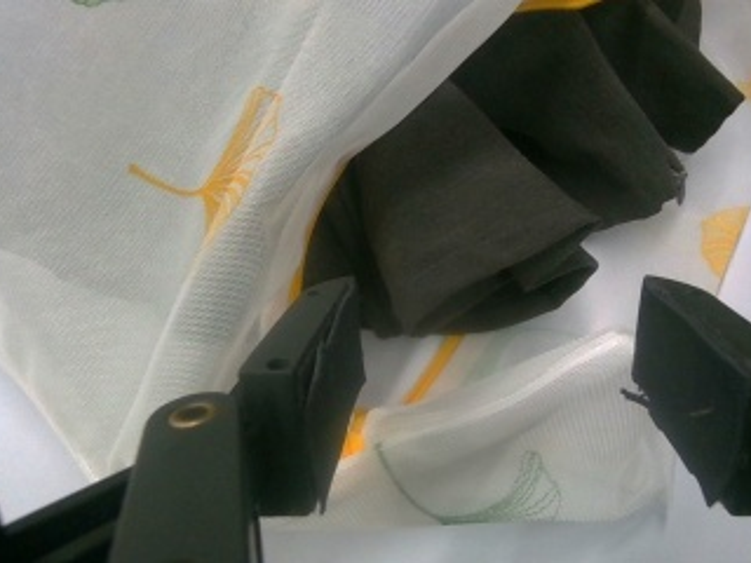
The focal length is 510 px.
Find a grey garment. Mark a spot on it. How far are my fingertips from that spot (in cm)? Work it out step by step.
Where the fingertips would meet: pixel (493, 290), depth ≈ 11.2 cm
Grey garment: pixel (454, 228), depth ≈ 17.0 cm
Forward = object depth - fingertip depth = 17.0 - 11.2 = 5.8 cm
Right of the fingertips ≈ -0.8 cm
Down from the fingertips ≈ -2.0 cm
Straight-line distance = √(forward² + right² + down²) = √(5.8² + (-0.8)² + (-2.0)²) = 6.2 cm
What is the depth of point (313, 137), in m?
0.128
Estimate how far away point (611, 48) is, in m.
0.204
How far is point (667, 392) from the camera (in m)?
0.089
